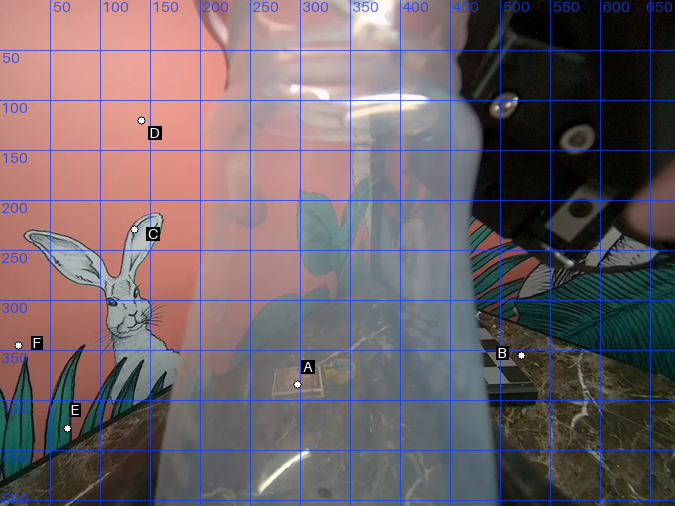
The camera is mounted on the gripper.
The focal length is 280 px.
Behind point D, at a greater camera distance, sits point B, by 5.7 inches.
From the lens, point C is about 16.7 inches away.
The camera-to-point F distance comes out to 13.7 inches.
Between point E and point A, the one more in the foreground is point A.
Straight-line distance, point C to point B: 27.5 inches.
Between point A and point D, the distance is 19.2 inches.
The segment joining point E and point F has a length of 5.8 inches.
